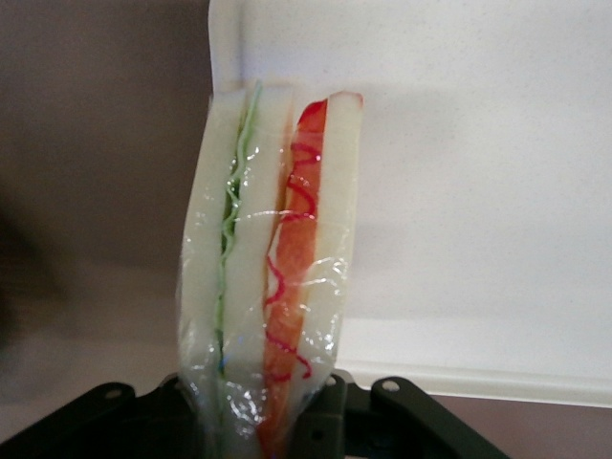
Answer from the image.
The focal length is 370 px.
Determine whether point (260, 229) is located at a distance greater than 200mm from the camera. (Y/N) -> N.
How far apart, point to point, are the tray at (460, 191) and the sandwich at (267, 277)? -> 133mm.
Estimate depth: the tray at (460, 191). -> 197mm.
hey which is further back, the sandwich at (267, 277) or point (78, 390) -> Point (78, 390).
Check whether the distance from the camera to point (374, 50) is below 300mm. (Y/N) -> Y.
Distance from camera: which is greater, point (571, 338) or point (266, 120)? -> Point (571, 338).
